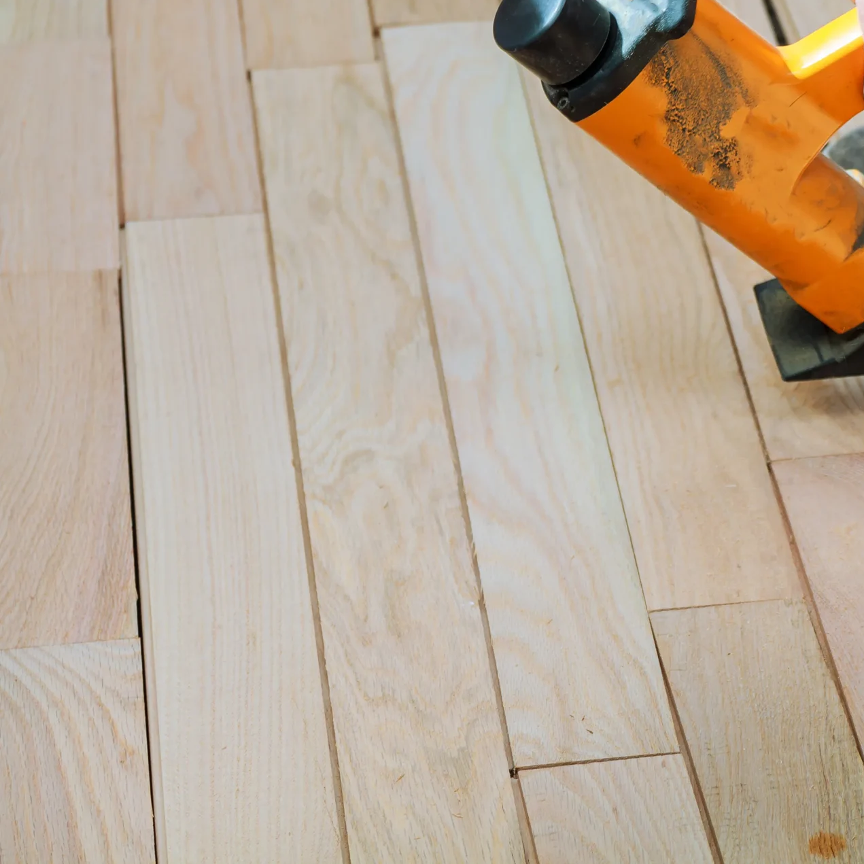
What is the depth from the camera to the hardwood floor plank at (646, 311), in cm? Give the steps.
Edges: (526, 76), (653, 609)
True size parallel to the image plane ≈ 33.5 cm
Size in pixels = √((653 - 526)² + (609 - 76)²) = 548 px
Focal length ≈ 3890 px
Depth = focal length × true size / size in pixels = 3890 × 33.5 / 548 = 237.8 cm
